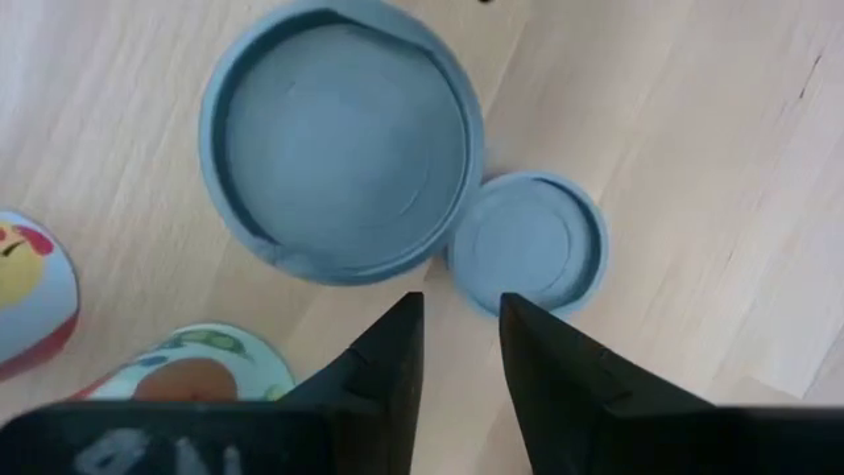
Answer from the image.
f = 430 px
Tell me how much farther the gripper must advance to line up with the small can seen at (212, 363).
(1) 2.9 cm
(2) 1.4 cm
(3) 5.8 cm
=> (2) 1.4 cm
How far must the end effector travel sideways and vertically to aim directly at the small can seen at (212, 363)?
(1) 7.5 cm right, 2.7 cm down
(2) 7.5 cm left, 2.7 cm up
(3) 7.5 cm right, 2.7 cm up
(4) 7.5 cm left, 2.7 cm down
=> (4) 7.5 cm left, 2.7 cm down
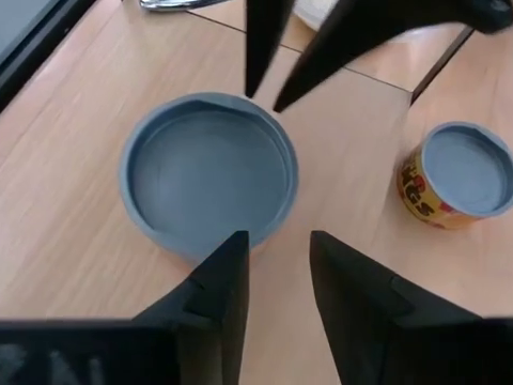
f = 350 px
Tell me how much farther the gripper must advance to line up with the small can.
(1) 11.5 cm
(2) 6.6 cm
(3) 3.8 cm
(4) 19.8 cm
=> (1) 11.5 cm
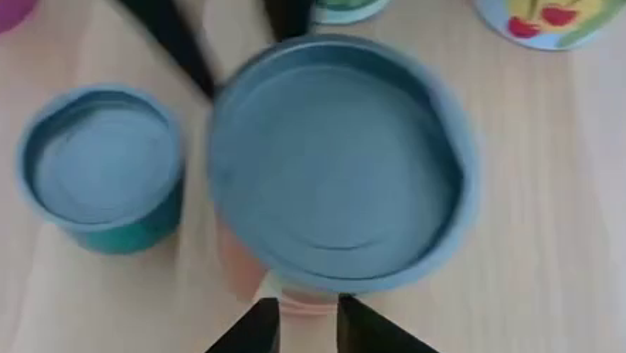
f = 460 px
Tell me how much farther the gripper must advance to line up with the shorter teal can.
(1) 8.9 cm
(2) 3.8 cm
(3) 2.5 cm
(4) 5.8 cm
=> (1) 8.9 cm
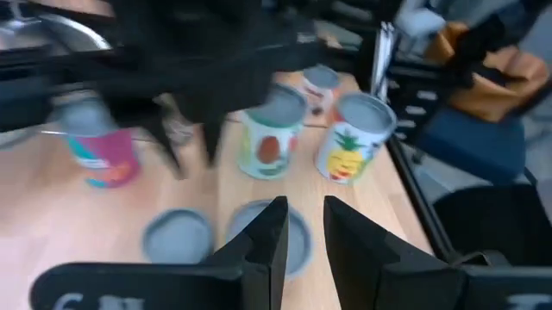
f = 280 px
Tell me how much farther the gripper must advance to line up with the shorter teal can.
(1) 16.3 cm
(2) 8.4 cm
=> (1) 16.3 cm
